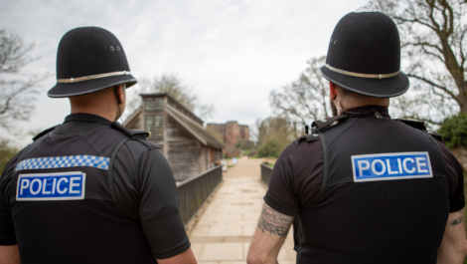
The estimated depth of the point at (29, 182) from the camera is 0.915 m.
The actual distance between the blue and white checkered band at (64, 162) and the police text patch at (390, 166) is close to 0.922 m.
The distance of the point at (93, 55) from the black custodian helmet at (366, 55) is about 0.849 m.
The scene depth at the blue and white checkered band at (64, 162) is 0.907 m.
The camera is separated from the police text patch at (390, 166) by 0.893 m.
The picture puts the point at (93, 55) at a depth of 1.012 m.
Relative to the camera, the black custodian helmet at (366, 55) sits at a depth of 0.977 m.
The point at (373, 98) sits 0.998 m from the camera.
